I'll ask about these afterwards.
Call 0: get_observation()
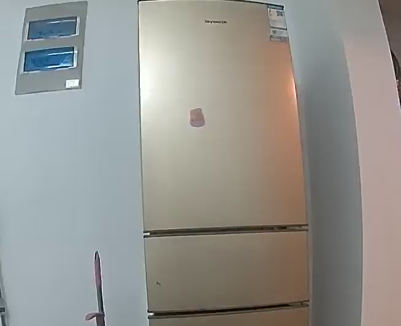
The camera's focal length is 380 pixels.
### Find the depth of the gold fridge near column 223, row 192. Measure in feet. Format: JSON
{"estimate_ft": 3.8}

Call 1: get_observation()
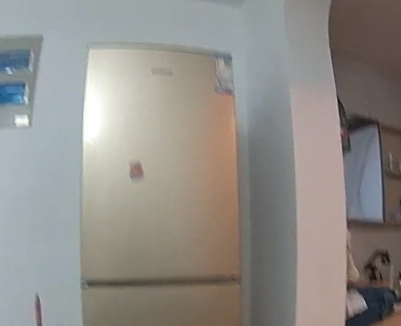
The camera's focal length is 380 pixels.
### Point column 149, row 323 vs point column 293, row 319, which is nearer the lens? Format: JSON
{"estimate": "point column 149, row 323"}

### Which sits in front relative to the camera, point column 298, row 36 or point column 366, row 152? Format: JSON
{"estimate": "point column 298, row 36"}

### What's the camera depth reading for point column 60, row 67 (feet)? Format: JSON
{"estimate_ft": 5.7}

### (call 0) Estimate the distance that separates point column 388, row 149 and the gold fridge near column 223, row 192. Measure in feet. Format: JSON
{"estimate_ft": 2.3}

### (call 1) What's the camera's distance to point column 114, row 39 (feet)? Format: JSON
{"estimate_ft": 6.1}

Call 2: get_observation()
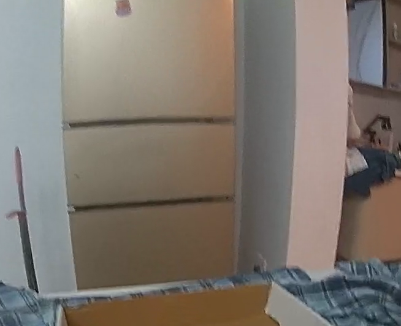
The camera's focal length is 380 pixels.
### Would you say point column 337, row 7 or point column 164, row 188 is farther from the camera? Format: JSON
{"estimate": "point column 337, row 7"}

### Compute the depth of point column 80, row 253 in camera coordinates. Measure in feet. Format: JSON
{"estimate_ft": 3.5}

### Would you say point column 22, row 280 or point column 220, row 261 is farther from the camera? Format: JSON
{"estimate": "point column 22, row 280"}

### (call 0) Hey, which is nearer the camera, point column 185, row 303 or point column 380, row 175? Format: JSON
{"estimate": "point column 185, row 303"}

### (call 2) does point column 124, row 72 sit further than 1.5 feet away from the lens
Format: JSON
{"estimate": true}

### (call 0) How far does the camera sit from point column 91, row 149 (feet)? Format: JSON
{"estimate_ft": 5.4}

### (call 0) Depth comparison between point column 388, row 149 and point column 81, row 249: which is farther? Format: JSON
{"estimate": "point column 81, row 249"}

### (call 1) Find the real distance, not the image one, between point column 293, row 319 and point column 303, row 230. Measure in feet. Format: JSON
{"estimate_ft": 1.1}

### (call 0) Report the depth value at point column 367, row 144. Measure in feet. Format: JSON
{"estimate_ft": 4.4}

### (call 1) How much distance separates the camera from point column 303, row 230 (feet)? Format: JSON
{"estimate_ft": 4.6}

